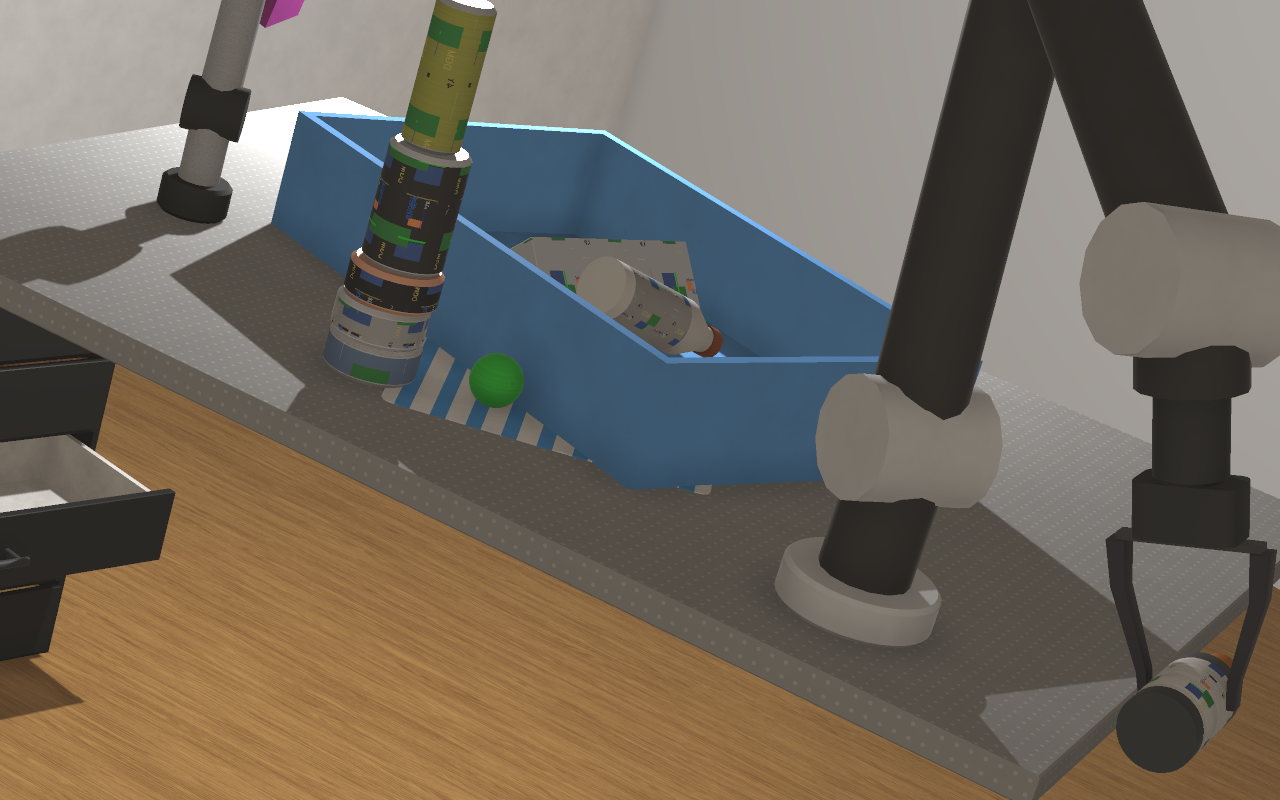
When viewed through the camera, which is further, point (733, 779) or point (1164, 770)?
point (733, 779)

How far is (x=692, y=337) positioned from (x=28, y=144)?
9.456 ft

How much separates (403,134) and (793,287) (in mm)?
545

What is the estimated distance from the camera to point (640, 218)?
3.026 m

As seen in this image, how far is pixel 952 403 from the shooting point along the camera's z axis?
7.392 feet

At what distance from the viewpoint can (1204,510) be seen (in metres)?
1.924

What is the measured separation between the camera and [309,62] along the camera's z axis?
568.8cm

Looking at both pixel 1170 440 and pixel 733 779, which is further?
pixel 733 779

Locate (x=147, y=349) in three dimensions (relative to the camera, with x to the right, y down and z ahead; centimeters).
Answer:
(-42.5, -4.4, 245.4)

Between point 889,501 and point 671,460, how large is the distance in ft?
0.885

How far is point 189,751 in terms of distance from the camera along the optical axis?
376.4cm

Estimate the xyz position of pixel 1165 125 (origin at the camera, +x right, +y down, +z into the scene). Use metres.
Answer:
(0.363, -0.190, 1.967)

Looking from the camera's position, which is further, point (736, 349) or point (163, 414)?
point (163, 414)

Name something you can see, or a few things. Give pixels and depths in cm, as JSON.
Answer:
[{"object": "can", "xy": [448, 75], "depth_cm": 242.7}]

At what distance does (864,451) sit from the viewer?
88.54 inches

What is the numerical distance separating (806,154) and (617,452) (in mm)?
3789

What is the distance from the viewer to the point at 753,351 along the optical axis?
2.899 meters

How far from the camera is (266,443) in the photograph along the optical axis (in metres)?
4.813
